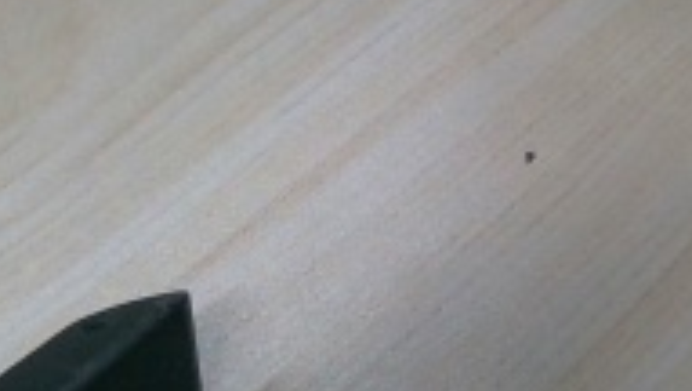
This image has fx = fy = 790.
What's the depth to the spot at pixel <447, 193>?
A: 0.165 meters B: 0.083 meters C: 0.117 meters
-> C
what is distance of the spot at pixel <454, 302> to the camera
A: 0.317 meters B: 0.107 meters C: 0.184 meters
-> B
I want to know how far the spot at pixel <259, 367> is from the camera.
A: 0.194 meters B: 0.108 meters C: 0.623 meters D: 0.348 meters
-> B
